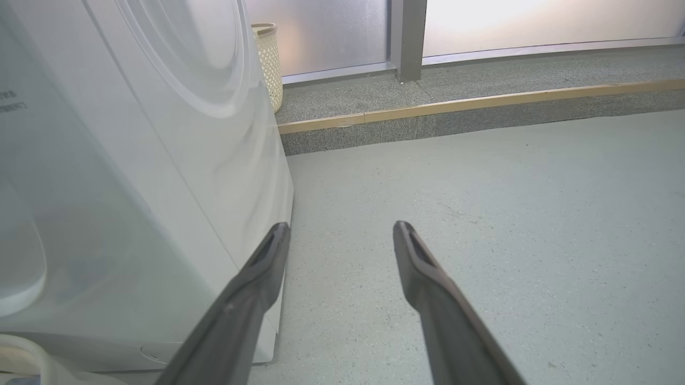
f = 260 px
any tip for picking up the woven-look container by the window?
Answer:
Grip the rim gently, keep it upright
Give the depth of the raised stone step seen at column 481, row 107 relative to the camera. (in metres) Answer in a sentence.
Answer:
The camera depth at the raised stone step seen at column 481, row 107 is 0.86 m.
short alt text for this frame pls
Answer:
Gripper facing a floor beside a white appliance
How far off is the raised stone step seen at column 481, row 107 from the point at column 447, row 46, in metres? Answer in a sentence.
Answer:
The distance of the point at column 447, row 46 from the raised stone step seen at column 481, row 107 is about 0.36 m.
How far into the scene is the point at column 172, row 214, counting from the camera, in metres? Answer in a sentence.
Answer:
The depth of the point at column 172, row 214 is 0.22 m.
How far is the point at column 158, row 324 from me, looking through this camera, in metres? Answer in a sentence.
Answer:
The camera depth at the point at column 158, row 324 is 0.29 m.
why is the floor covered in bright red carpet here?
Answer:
It isn't, the floor is smooth pale grey
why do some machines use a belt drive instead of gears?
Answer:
Belts run quietly, absorb shock and can link shafts that are far apart.
